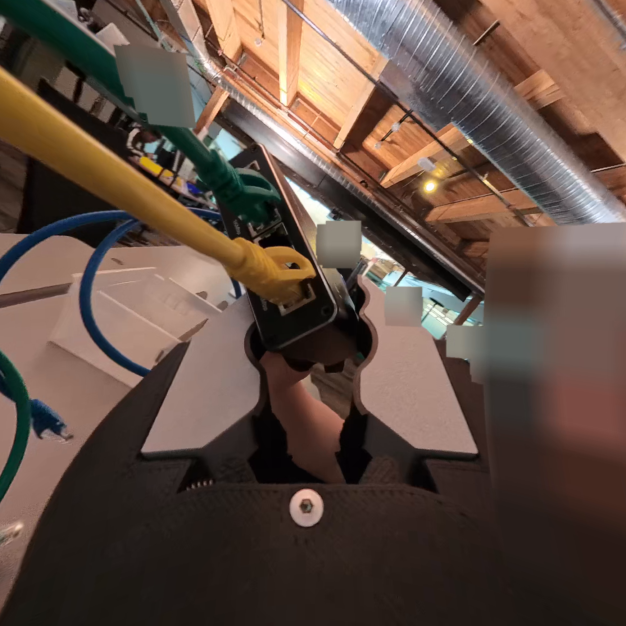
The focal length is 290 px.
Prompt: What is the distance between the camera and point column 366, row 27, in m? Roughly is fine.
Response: roughly 2.05 meters

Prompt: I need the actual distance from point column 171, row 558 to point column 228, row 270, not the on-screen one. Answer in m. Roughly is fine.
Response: roughly 0.05 meters

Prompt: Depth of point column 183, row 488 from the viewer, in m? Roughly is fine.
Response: roughly 0.06 meters

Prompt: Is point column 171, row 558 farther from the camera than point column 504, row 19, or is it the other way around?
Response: point column 504, row 19

